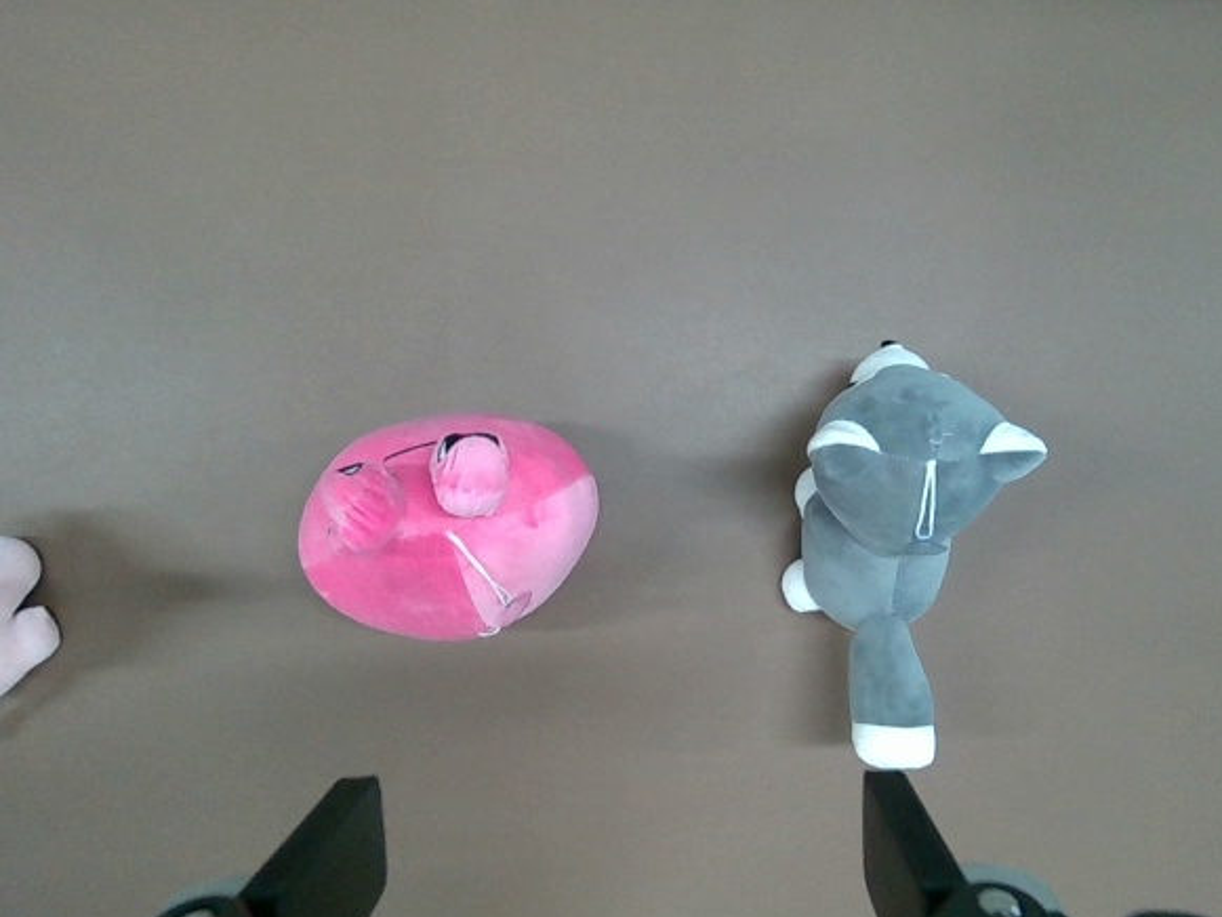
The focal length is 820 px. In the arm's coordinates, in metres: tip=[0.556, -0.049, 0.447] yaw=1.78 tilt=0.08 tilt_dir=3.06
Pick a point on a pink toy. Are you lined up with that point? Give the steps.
Pink toy: pixel (449, 526)
Going straight down, the gripper lands at: (644, 548)
Error right in the image ~ -0.107 m
Error up in the image ~ 0.030 m
Image right, in the arm's axes = (cos(yaw), sin(yaw)) = (cos(1.78), sin(1.78)) = (-0.208, 0.978)
Image up, in the arm's axes = (-sin(yaw), cos(yaw)) = (-0.978, -0.208)
Move = error right * image right + error up * image up = -0.107 * (-0.208, 0.978) + 0.030 * (-0.978, -0.208) = (-0.007, -0.111) m
Target = tip + move = (0.556, -0.049) + (-0.007, -0.111) = (0.549, -0.160) m
Distance to move = sqrt((-0.007)**2 + (-0.111)**2) = 0.111 m
Lined up (within 0.02 m)? 0.111 >= 0.02, so no
